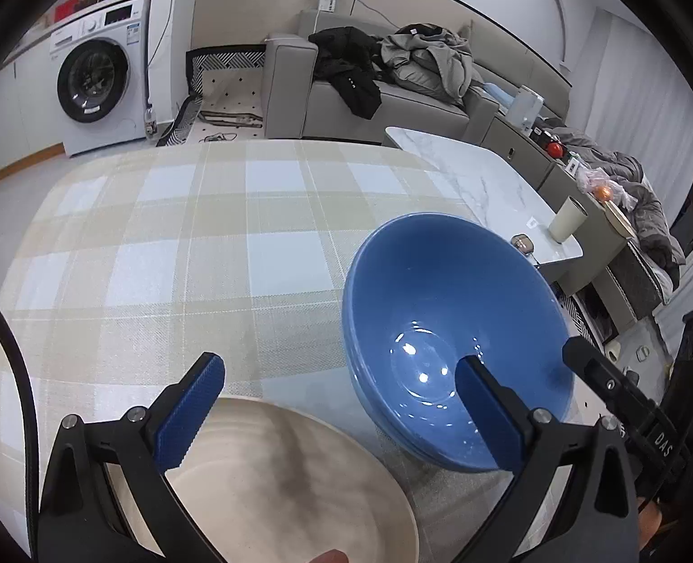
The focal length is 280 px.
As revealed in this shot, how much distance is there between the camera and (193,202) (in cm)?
29.7

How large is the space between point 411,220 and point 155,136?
1.803 metres

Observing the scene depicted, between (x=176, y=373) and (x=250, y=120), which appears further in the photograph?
(x=250, y=120)

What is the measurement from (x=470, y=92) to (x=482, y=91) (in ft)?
0.502

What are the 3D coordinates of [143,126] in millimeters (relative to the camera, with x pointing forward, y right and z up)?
(1132, -1225, 947)

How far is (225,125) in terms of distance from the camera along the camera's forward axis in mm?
1478

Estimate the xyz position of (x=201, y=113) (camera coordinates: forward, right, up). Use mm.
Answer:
(1555, -1061, 1246)

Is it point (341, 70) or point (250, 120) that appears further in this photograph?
point (250, 120)

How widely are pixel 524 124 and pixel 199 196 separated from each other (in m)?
1.745

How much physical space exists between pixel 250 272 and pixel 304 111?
1.417 metres

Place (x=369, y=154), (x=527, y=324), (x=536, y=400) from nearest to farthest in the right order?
1. (x=536, y=400)
2. (x=527, y=324)
3. (x=369, y=154)

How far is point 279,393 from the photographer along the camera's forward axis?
7.68 inches

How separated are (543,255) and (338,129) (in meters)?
1.340

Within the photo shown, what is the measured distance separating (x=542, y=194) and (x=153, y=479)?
1.548 meters

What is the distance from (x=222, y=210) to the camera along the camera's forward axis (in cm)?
29.9

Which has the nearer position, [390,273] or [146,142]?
[390,273]

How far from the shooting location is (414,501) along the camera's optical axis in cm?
16.0

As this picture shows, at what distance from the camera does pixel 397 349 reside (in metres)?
0.222

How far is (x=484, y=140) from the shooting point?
1.483m

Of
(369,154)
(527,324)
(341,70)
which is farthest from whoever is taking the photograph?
(341,70)

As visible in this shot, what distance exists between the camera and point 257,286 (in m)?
0.249

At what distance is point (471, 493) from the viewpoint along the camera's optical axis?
6.51 inches

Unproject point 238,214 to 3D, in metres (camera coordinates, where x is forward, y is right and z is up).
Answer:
(0.301, -0.127, 0.079)
